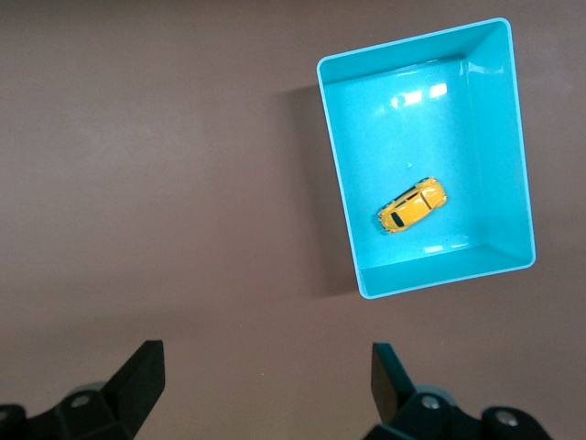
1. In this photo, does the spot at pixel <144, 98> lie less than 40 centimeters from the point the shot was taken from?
No.
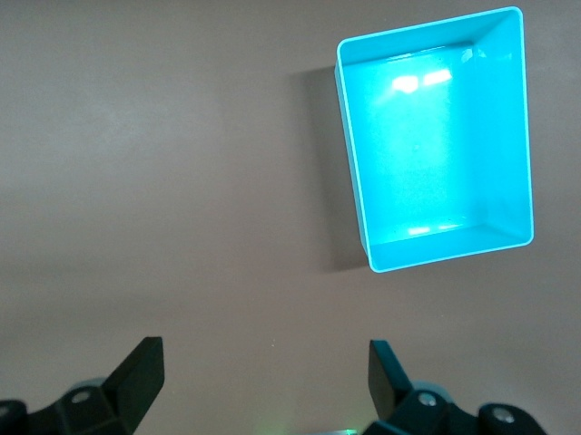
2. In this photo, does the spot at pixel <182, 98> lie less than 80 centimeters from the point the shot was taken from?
Yes.
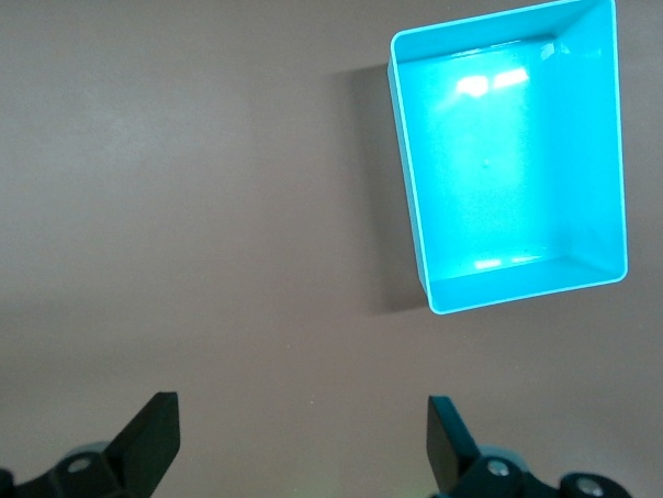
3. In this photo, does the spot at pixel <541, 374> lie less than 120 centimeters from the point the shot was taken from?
Yes.
